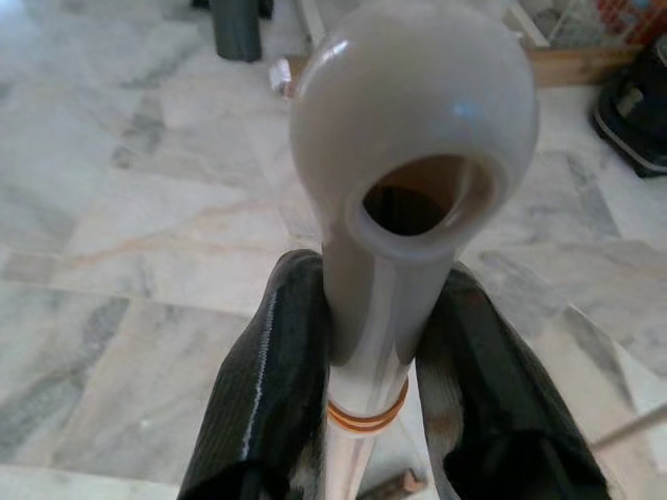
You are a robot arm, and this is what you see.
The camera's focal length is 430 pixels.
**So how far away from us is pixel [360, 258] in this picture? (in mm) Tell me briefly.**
64 mm from the camera.

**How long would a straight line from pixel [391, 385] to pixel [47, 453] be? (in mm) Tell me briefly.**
About 826 mm apart.

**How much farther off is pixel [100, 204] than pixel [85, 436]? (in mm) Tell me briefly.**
Around 214 mm deeper.

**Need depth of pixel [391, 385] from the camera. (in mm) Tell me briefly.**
Roughly 99 mm.

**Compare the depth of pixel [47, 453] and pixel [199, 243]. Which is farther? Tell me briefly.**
Pixel [199, 243].

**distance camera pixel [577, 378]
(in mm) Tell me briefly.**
Roughly 887 mm from the viewpoint.

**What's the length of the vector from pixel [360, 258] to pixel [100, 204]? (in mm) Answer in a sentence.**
I get 1016 mm.

